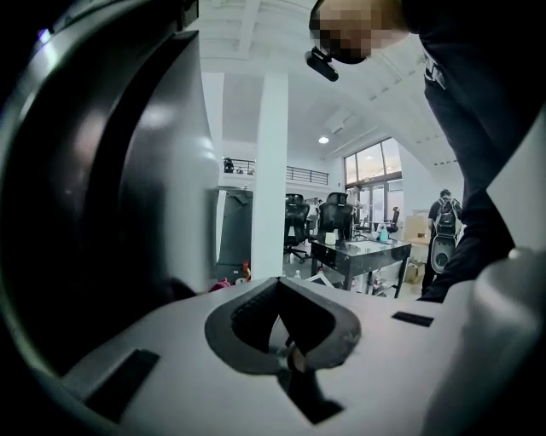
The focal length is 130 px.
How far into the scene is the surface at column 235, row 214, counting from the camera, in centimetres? The camera is 127cm from the surface at column 235, row 214.
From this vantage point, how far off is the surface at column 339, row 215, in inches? That's 67in.
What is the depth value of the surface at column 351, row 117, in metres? I'd estimate 4.09m.
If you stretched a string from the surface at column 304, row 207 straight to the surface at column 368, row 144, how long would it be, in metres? Approximately 6.12m.
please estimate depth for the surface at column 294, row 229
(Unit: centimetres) That's 206cm.
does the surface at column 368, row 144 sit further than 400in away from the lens No.
